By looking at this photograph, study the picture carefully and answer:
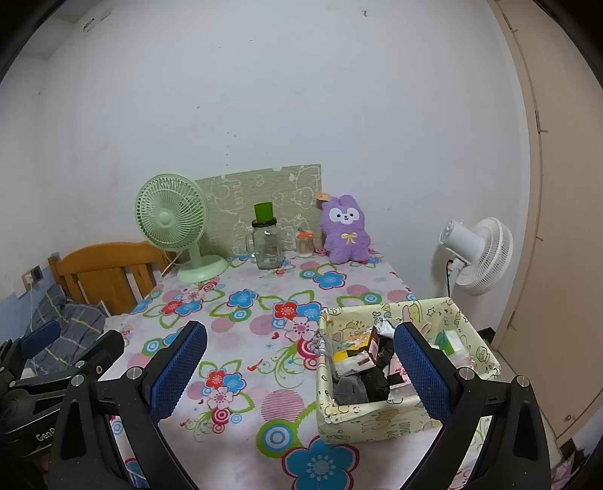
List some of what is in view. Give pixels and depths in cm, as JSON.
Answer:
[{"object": "purple plush rabbit", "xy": [346, 230], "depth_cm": 65.6}, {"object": "fabric storage box", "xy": [377, 418], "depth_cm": 16.5}, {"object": "cotton-swab jar", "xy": [305, 244], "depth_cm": 71.5}]

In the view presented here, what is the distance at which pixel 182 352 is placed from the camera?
0.266 feet

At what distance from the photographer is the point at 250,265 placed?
0.716 meters

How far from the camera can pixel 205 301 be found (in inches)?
21.20

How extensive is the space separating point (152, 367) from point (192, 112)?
0.823 meters

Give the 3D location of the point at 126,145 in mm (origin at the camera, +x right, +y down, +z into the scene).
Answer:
(-666, -434, 625)

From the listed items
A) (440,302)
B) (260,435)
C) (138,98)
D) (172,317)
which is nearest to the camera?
(260,435)

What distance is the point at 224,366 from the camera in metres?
0.340

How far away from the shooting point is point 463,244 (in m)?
0.625

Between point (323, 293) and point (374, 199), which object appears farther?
point (374, 199)

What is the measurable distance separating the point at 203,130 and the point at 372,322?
747 mm

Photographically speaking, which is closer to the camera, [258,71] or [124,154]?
[258,71]

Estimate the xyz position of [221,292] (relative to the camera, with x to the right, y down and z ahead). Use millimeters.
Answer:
(-202, 88, 572)

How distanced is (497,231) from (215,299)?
0.873 metres

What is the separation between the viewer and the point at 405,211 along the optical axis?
763 millimetres

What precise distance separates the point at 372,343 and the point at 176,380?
0.233m

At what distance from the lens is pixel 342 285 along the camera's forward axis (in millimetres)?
553

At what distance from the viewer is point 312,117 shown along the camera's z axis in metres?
0.642
